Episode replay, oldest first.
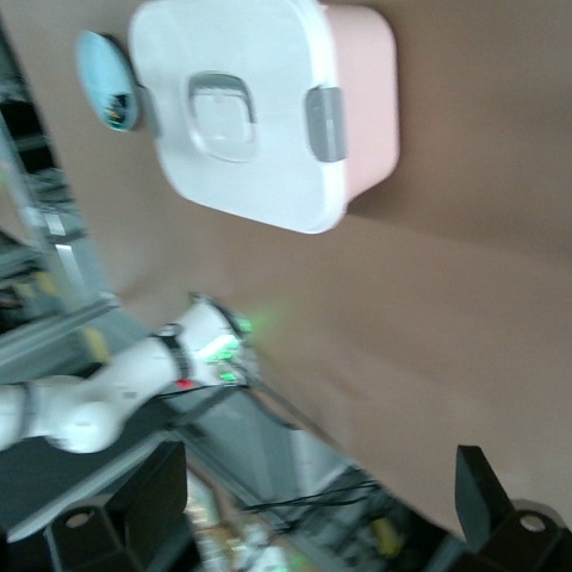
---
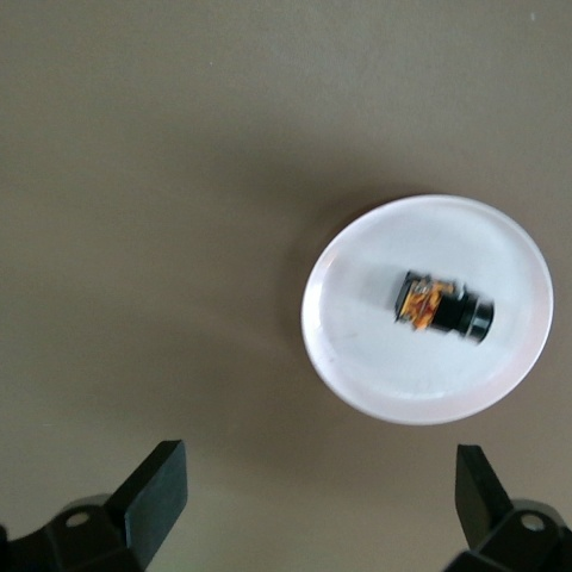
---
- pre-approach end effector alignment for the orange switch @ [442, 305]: right by 74 mm, then up by 28 mm
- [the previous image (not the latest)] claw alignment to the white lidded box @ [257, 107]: left by 87 mm, then up by 208 mm
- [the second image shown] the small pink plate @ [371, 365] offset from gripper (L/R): right by 25 mm
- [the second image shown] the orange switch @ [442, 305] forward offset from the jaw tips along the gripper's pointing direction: 165 mm
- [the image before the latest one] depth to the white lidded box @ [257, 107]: 475 mm
